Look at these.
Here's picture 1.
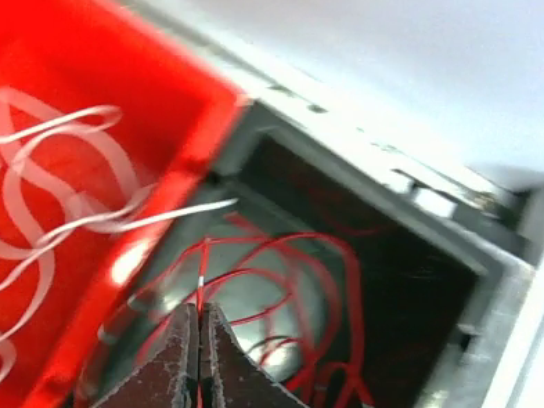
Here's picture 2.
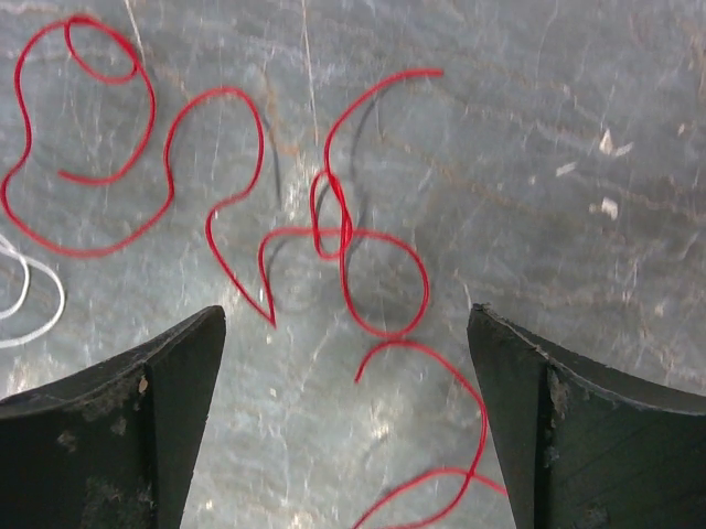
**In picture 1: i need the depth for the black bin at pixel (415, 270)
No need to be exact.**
246 millimetres or so.

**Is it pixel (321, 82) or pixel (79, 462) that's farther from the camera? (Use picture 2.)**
Pixel (321, 82) is the farther one.

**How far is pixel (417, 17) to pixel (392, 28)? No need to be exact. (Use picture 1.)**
Roughly 16 millimetres.

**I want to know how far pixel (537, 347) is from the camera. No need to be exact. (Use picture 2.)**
Roughly 103 millimetres.

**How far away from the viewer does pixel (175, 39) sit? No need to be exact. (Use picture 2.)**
Approximately 191 millimetres.

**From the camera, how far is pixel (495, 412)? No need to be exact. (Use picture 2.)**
Looks like 124 millimetres.

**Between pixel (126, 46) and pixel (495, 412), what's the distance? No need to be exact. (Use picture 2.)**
I'd say 216 millimetres.

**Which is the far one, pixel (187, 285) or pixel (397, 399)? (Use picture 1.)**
Pixel (187, 285) is further away.

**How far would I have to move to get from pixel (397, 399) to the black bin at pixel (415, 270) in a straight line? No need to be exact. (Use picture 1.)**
The distance is about 60 millimetres.

